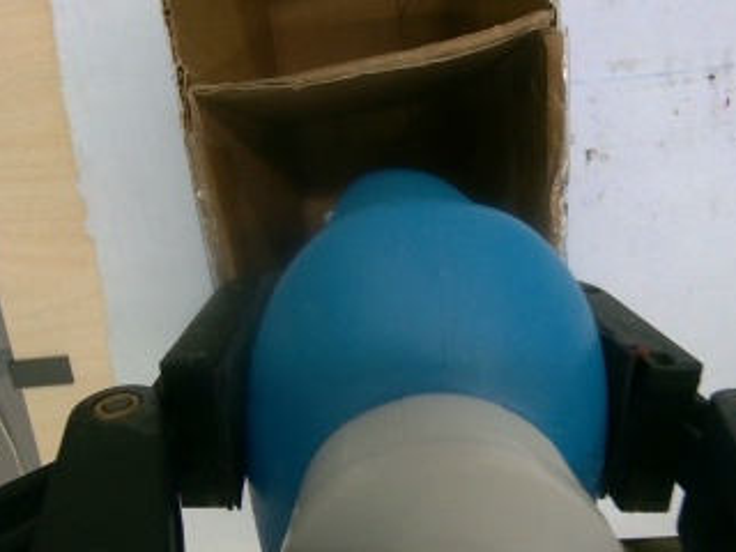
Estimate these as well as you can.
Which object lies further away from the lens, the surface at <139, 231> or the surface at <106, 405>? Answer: The surface at <139, 231>.
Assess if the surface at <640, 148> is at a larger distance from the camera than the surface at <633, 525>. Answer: No.
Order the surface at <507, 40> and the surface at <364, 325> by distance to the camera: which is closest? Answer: The surface at <364, 325>.
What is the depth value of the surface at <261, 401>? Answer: 7.6cm.
